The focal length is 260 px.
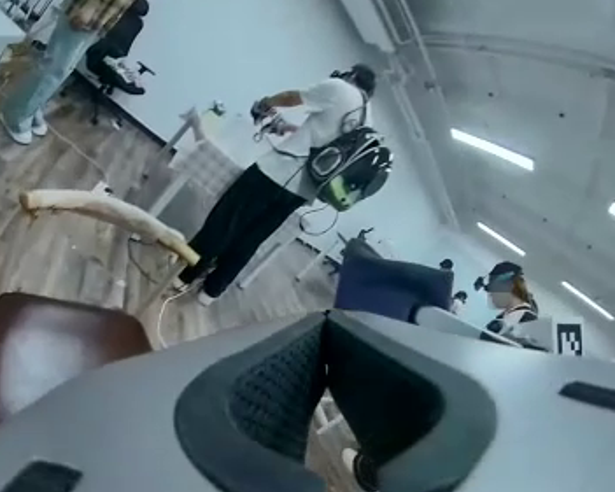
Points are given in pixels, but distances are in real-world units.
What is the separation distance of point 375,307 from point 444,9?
3.631 metres

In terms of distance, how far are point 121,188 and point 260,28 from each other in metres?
2.342

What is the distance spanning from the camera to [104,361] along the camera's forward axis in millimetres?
498

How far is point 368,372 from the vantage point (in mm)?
89

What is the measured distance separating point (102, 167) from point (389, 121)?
3818 millimetres

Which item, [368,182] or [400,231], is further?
[400,231]

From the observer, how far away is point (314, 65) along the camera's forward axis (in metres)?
2.909

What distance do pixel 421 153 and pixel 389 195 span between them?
3.226 feet

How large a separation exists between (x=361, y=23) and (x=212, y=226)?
3164 millimetres

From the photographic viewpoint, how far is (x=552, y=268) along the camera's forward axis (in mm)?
4621

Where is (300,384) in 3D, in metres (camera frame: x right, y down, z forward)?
(-0.003, 0.052, 0.098)

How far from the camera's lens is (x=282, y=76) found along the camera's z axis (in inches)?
112.20

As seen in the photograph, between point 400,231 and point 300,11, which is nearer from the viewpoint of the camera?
point 300,11

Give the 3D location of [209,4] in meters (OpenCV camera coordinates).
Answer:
(-1.122, -2.520, 2.006)

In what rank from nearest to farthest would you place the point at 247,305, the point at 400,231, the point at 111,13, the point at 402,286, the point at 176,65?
1. the point at 402,286
2. the point at 111,13
3. the point at 247,305
4. the point at 176,65
5. the point at 400,231

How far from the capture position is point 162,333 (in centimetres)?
119.7

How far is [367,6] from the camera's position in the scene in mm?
2180

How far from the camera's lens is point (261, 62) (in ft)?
8.677

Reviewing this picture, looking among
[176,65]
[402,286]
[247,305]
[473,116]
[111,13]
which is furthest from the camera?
[473,116]

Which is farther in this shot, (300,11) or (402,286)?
(300,11)

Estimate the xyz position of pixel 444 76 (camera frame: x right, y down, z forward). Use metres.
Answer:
(2.100, -2.519, 3.160)

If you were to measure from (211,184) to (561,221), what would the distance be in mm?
5630

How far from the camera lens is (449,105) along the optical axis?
370.0 cm
